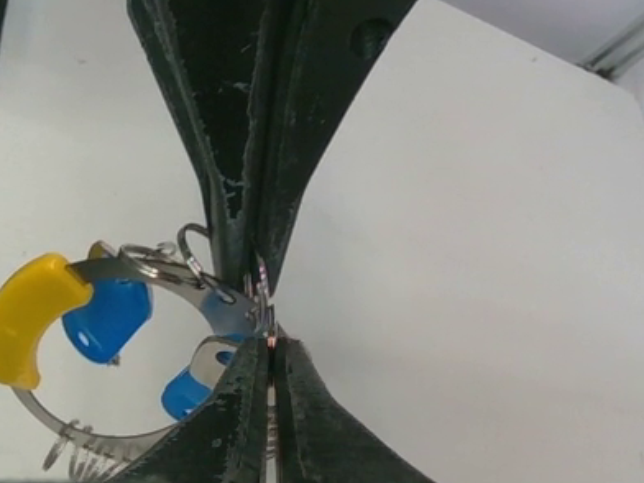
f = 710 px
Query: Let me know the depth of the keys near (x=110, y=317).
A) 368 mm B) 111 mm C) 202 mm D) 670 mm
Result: C)
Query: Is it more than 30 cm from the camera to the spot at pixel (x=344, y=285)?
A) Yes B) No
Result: A)
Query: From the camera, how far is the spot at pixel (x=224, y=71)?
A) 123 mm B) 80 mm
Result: A)
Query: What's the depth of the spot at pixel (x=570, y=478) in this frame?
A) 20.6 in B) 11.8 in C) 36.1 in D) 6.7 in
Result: A)
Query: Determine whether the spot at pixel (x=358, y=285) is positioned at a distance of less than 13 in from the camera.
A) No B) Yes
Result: A)
